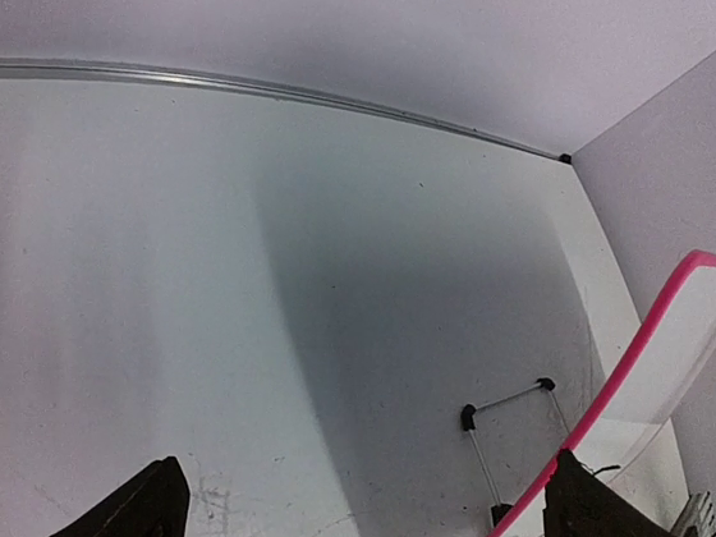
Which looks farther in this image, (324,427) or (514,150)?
(514,150)

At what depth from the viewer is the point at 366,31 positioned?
425 mm

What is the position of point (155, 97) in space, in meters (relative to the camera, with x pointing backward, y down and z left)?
(-0.359, -0.160, 0.191)

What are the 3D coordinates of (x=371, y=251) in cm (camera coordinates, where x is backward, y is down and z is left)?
(-41.5, -1.6, -1.3)

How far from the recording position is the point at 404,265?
16.89 inches

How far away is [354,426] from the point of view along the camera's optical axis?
1.072 feet

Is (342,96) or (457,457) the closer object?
(457,457)

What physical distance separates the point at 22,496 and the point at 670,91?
102.9cm

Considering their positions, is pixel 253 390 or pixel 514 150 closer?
pixel 253 390

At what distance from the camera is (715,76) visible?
55.0 cm

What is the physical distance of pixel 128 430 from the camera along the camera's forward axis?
0.796 ft

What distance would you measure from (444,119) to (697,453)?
75.8 cm

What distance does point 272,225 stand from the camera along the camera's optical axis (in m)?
0.369

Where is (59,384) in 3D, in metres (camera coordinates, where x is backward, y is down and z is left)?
(-0.230, 0.075, 0.193)

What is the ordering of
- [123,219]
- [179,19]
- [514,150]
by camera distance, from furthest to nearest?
[514,150]
[179,19]
[123,219]

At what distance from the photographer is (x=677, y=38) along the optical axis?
1.667 feet

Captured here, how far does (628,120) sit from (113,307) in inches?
35.14

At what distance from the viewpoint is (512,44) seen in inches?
19.13

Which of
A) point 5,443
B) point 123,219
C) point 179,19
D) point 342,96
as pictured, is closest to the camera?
point 5,443

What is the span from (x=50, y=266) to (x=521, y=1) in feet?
1.767

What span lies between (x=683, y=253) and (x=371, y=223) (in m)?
0.617

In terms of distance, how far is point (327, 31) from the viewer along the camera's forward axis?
41.2 centimetres

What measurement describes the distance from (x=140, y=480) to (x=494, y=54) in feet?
1.886
